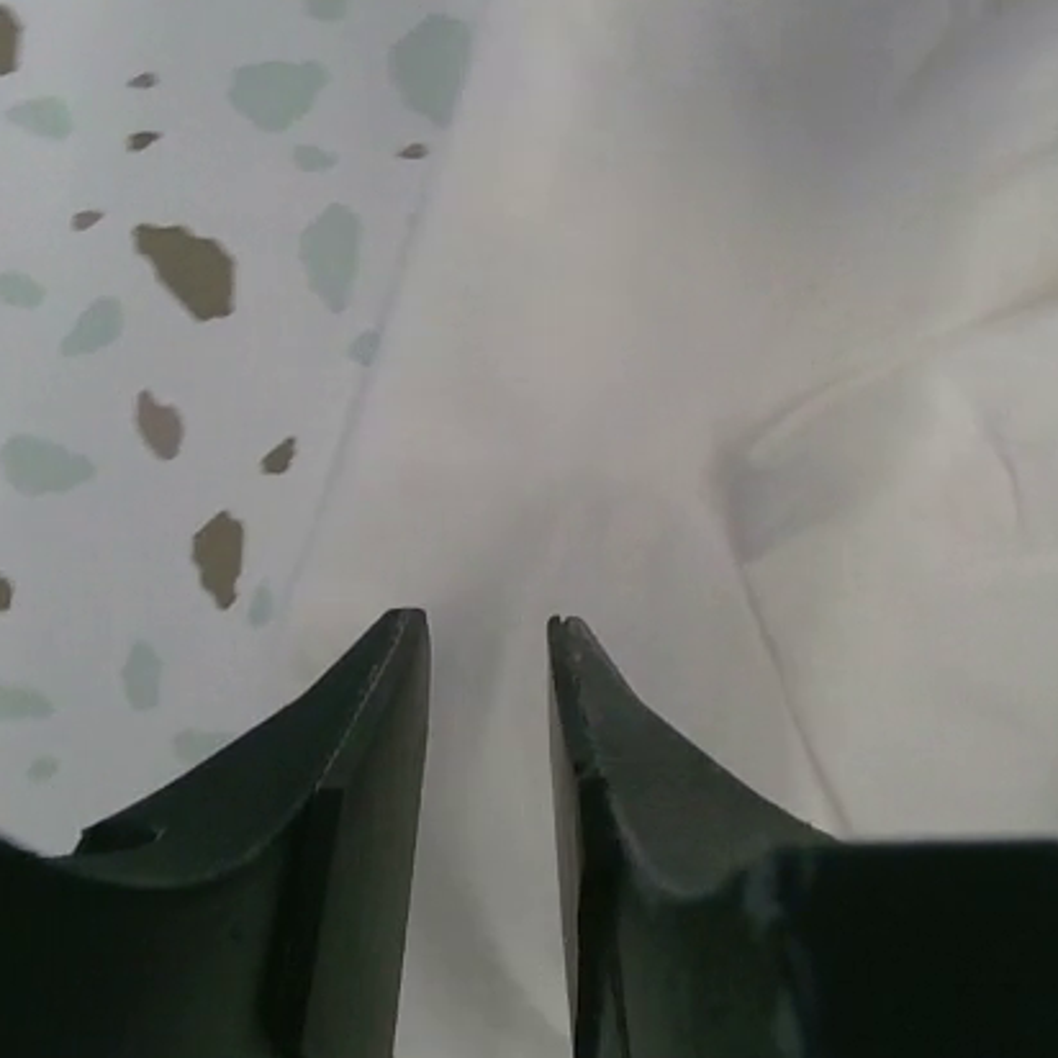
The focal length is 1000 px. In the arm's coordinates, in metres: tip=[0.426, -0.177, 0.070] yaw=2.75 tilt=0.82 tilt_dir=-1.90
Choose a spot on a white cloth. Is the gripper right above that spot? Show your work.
White cloth: at (864, 342)
Going straight down, the gripper lands at: (513, 585)
Gap right in the picture ≈ 0.069 m
Gap up in the picture ≈ 0.049 m
Picture right, in the arm's axes = (cos(yaw), sin(yaw)) = (cos(2.75), sin(2.75)) = (-0.924, 0.382)
Picture up, in the arm's axes = (-sin(yaw), cos(yaw)) = (-0.382, -0.924)
Move = gap right × picture right + gap up × picture up = 0.069 × (-0.924, 0.382) + 0.049 × (-0.382, -0.924) = (-0.082, -0.019) m
New position = tip + move = (0.426, -0.177) + (-0.082, -0.019) = (0.344, -0.196) m
Length of the move = √((-0.082)² + (-0.019)²) = 0.084 m
Lined up (within 0.02 m)? 0.084 ≥ 0.02, so no
